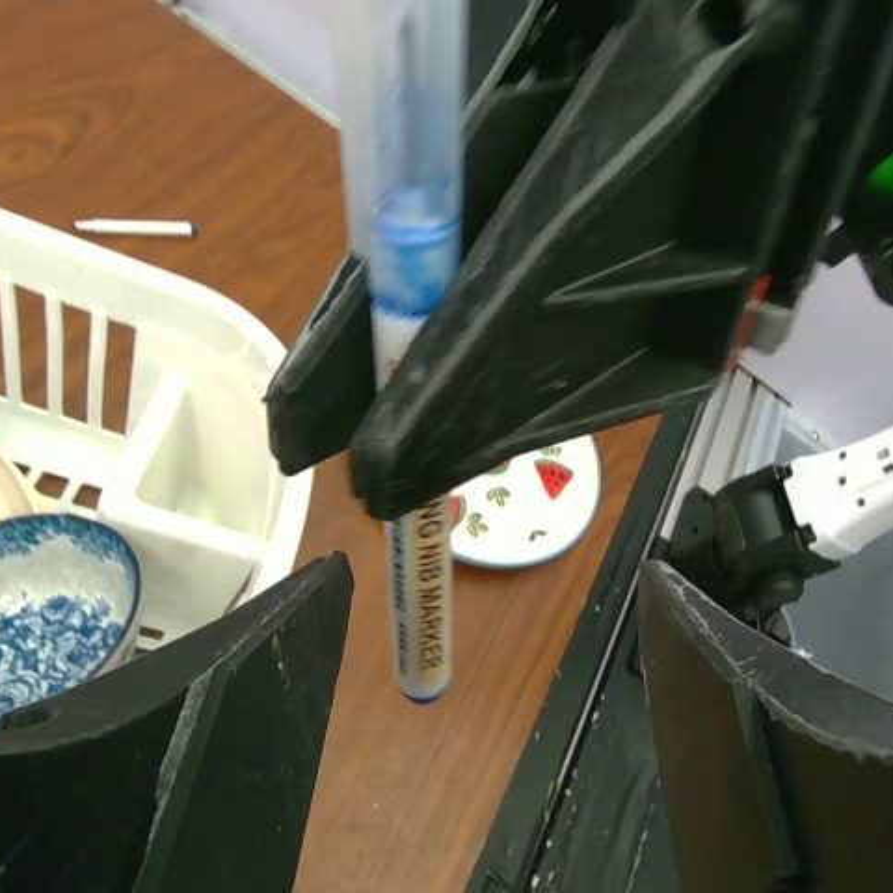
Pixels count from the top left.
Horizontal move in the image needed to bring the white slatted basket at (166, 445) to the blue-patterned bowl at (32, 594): left.
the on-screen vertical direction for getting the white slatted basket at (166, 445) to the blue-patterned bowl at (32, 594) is down
